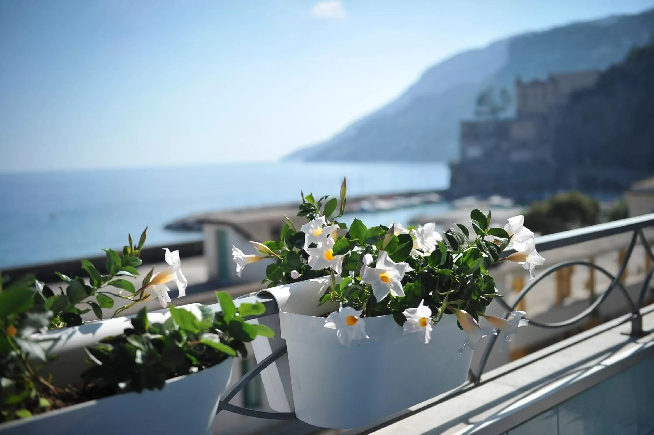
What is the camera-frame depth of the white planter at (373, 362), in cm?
72.2
